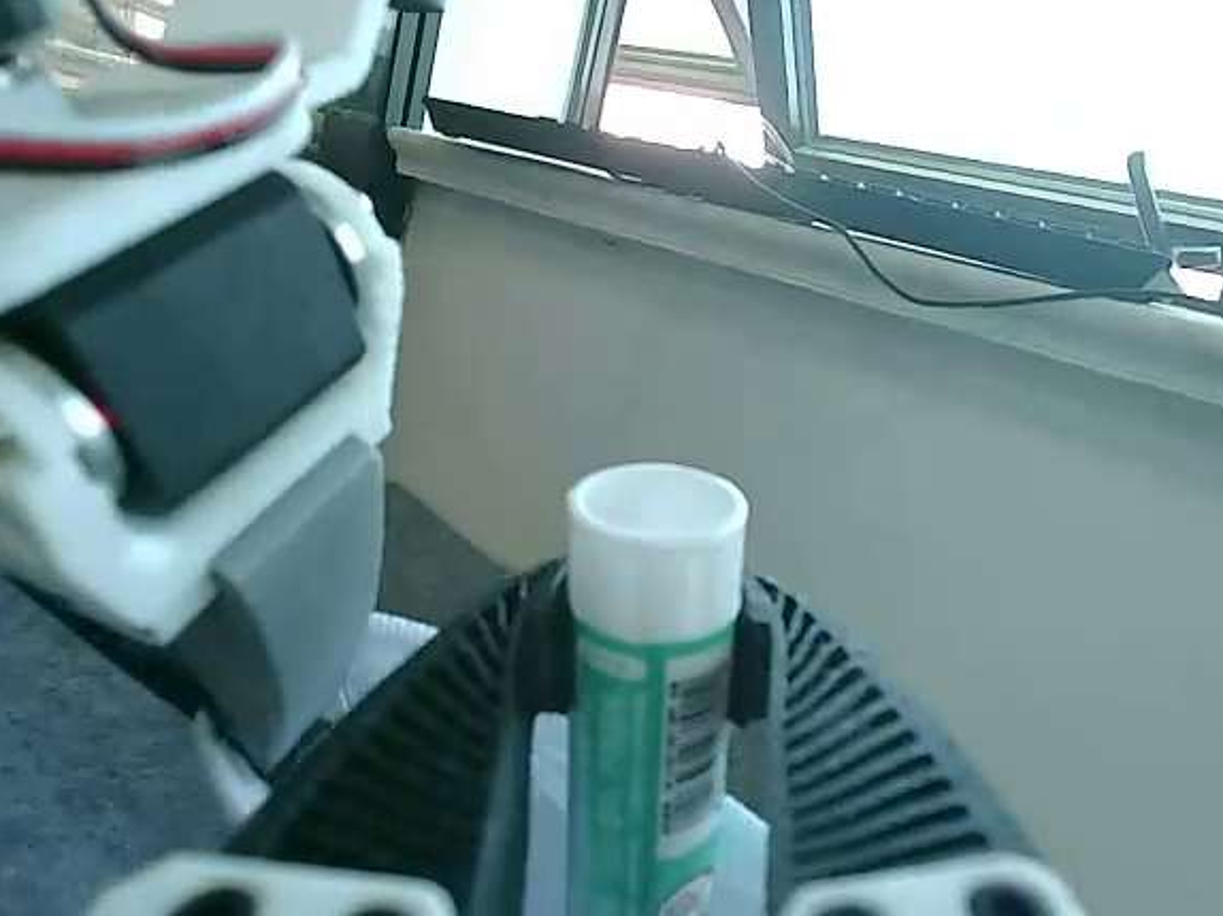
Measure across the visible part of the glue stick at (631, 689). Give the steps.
Physical size ≈ 1.8 cm
Endpoints: (576, 688), (727, 693)
Size in the image = √((727 - 576)² + (693 - 688)²) = 151 px
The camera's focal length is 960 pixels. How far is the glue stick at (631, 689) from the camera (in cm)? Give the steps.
Distance from the camera = focal length × physical size / size in the image = 960 × 1.8 / 151 = 11.4 cm
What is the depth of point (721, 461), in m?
0.547
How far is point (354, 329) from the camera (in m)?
0.103
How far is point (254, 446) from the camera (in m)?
0.094
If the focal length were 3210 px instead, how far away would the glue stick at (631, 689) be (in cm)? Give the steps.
Distance from the camera = focal length × physical size / size in the image = 3210 × 1.8 / 151 = 38.3 cm
